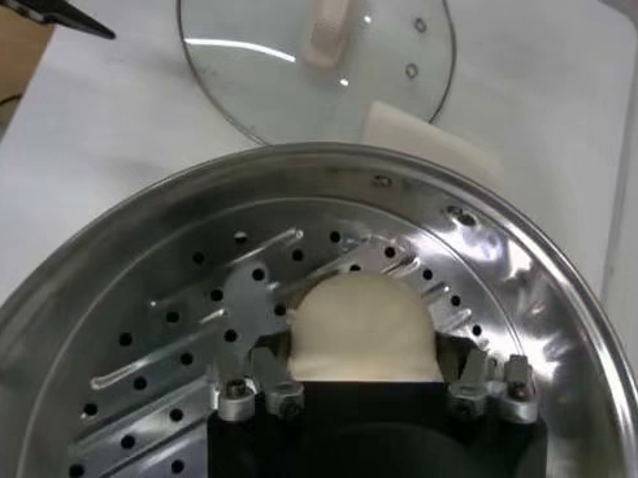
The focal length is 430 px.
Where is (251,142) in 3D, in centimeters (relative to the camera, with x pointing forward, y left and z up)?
(39.9, 6.2, 9.0)

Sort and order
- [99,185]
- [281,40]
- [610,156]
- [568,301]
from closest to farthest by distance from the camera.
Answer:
[568,301] → [99,185] → [281,40] → [610,156]

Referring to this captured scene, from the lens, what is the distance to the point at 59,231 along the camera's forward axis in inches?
14.11

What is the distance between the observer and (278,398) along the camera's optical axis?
0.14 m

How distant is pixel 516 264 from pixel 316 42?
0.27m

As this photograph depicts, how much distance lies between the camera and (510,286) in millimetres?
250

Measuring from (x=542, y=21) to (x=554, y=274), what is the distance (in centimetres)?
39.4

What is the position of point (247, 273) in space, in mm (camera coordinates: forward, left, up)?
(258, 42, -21)

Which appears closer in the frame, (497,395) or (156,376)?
(497,395)

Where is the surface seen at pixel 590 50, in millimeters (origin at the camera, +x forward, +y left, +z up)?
(492, -328, 228)

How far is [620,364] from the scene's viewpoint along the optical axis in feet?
0.73

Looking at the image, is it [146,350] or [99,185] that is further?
[99,185]

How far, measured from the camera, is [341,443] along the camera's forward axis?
13.0cm

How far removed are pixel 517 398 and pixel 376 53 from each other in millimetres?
377

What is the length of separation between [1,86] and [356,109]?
86.2 centimetres

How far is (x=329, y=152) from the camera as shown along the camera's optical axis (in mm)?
235

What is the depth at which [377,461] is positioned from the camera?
0.12m

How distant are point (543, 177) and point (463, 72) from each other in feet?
0.48

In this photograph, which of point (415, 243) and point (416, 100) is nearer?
point (415, 243)

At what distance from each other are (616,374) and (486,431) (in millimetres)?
133

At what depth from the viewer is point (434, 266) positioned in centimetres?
26.2

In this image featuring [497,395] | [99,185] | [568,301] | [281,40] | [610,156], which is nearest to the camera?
[497,395]

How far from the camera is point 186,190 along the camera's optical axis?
231mm
